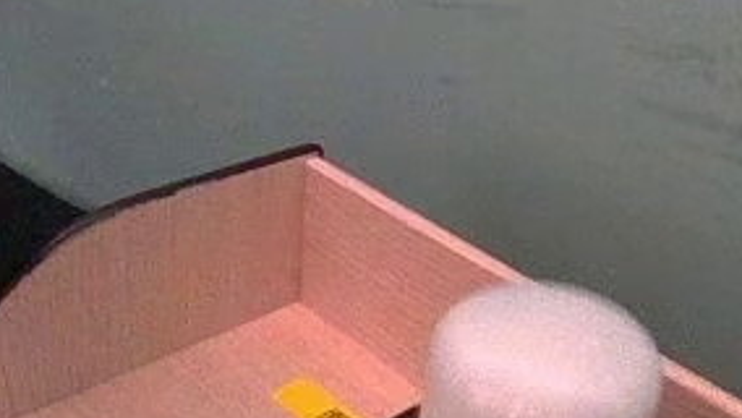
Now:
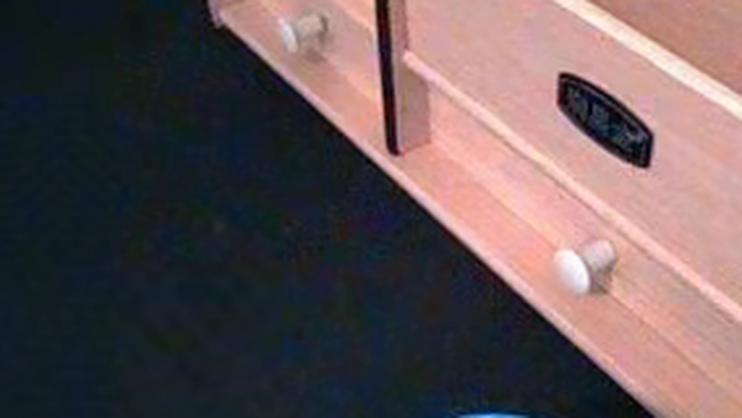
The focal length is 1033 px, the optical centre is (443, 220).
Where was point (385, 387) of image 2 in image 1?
out of view
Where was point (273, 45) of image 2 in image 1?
out of view
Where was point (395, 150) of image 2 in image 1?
out of view
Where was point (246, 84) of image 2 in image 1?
out of view
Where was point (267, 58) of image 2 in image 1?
out of view
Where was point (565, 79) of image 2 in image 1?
out of view
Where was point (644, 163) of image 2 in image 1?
out of view
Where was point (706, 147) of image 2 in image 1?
out of view
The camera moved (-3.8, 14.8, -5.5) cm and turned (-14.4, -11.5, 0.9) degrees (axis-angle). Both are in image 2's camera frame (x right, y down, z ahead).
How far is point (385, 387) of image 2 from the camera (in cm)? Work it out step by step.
Match in image 1: out of view, so can't triangulate
Depth: about 26.7 cm
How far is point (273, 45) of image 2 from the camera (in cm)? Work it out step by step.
Match in image 1: out of view, so can't triangulate
Depth: about 36.3 cm
